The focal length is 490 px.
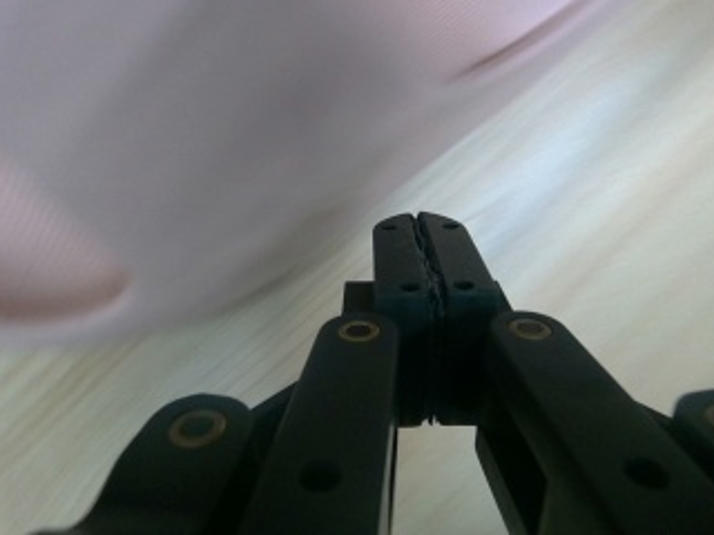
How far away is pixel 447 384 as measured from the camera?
0.09 metres

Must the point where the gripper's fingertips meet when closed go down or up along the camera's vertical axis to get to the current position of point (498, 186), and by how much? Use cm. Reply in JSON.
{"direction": "up", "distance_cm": 2.2}

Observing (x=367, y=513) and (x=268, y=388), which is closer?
(x=367, y=513)

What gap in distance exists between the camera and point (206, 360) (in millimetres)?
155

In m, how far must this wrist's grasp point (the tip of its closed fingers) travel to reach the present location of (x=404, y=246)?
0.001

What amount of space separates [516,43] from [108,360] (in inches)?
6.29

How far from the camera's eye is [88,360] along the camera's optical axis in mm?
152

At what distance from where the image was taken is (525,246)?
0.16 meters

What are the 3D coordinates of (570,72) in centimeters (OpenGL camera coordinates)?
(6.8, 6.2, -15.0)

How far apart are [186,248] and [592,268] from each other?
13.2 cm

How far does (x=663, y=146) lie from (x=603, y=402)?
132mm

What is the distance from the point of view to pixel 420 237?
118 millimetres

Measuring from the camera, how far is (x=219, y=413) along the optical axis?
0.06 metres

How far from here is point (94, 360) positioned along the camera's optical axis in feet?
0.50

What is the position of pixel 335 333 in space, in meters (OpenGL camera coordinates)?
(-0.003, -0.011, -0.080)

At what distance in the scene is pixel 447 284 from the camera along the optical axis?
0.09 meters

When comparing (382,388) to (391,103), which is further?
(391,103)

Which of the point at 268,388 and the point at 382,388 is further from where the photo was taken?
the point at 268,388

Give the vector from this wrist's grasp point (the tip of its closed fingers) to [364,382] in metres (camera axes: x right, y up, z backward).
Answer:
(-0.009, -0.021, 0.040)

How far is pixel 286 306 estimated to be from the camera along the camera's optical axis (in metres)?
0.15

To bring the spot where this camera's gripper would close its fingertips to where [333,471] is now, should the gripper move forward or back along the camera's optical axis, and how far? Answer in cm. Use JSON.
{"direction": "back", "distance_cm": 5.4}

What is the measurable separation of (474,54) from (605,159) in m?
0.06

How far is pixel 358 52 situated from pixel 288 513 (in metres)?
0.13

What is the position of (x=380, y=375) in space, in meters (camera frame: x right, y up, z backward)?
(0.003, -0.015, -0.069)
